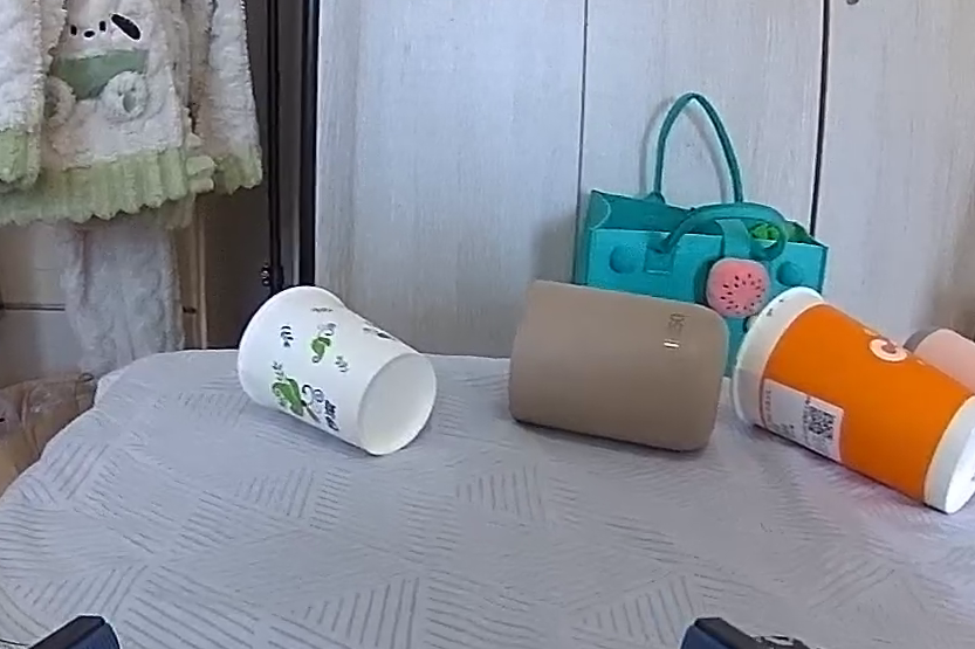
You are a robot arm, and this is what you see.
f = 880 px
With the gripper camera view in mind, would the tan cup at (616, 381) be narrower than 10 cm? Yes
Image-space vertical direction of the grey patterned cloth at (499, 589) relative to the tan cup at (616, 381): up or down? Down
